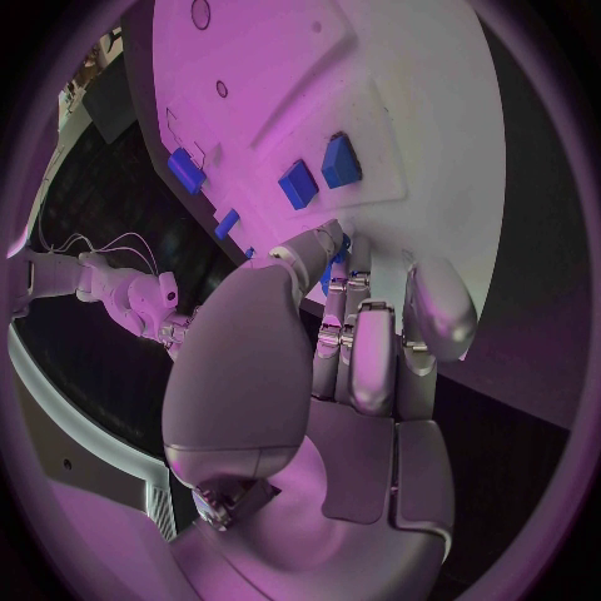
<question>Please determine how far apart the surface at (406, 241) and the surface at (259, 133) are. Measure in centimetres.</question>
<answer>12.5</answer>
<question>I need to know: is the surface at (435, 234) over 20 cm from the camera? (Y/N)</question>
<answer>N</answer>
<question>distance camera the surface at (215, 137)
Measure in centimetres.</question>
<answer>13.7</answer>
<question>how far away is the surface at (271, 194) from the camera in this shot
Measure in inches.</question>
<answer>5.9</answer>
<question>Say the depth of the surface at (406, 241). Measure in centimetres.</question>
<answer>10.3</answer>
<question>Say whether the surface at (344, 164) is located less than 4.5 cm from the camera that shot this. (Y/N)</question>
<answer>N</answer>
